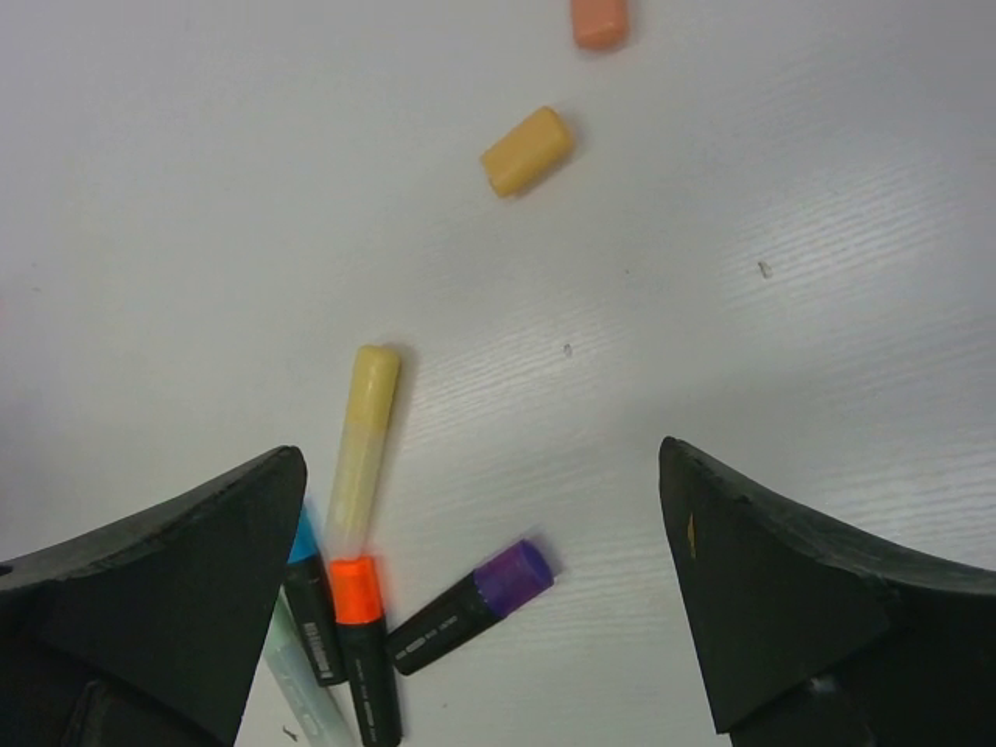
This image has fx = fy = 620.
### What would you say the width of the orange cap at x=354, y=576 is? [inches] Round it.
1 in

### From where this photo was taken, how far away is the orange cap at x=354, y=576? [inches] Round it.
13 in

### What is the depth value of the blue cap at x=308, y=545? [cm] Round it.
35 cm

